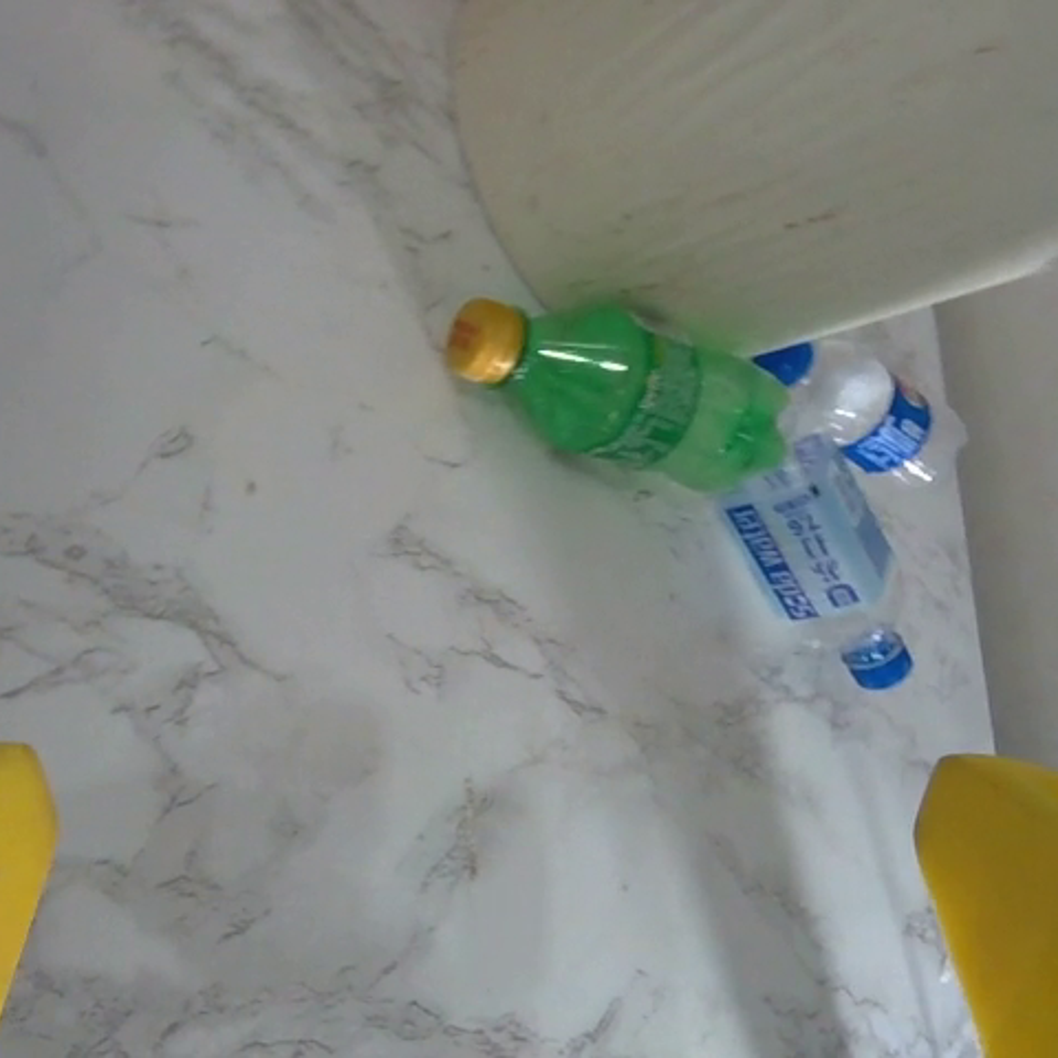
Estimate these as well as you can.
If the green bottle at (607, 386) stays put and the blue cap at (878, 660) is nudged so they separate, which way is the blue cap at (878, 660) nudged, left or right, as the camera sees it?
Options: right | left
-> right
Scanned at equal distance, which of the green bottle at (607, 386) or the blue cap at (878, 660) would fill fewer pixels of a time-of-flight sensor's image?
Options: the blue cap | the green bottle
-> the blue cap
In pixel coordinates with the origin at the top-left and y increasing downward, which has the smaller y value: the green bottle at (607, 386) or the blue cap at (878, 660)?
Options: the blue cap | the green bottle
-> the green bottle
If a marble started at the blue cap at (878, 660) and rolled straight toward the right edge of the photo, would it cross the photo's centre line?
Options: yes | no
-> no
